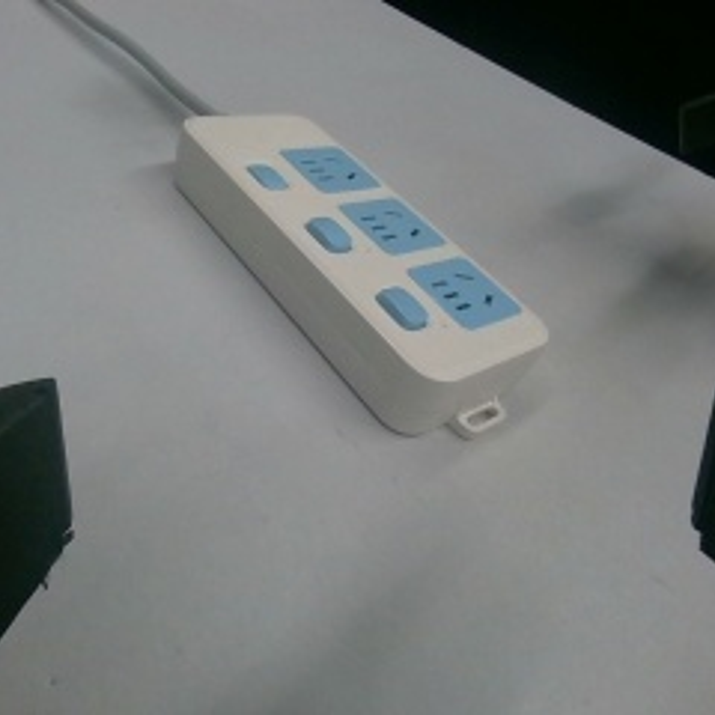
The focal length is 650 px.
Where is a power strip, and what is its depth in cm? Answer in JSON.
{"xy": [430, 338], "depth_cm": 21.0}
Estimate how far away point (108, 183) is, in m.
0.27
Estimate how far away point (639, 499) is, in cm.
22.8
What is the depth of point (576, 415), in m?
0.25
